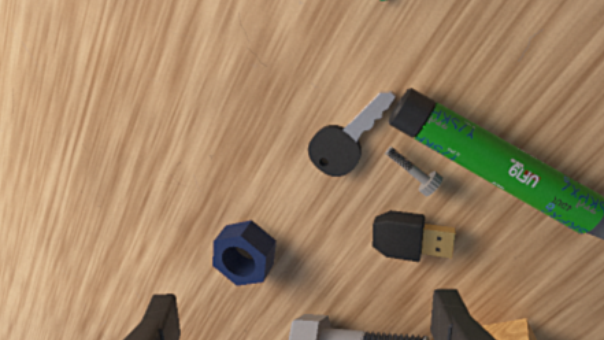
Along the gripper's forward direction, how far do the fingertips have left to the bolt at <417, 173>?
51 mm
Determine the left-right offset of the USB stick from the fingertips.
Right by 42 mm
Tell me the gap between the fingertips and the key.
73 mm
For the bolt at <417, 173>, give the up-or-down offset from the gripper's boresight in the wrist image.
Up by 25 mm
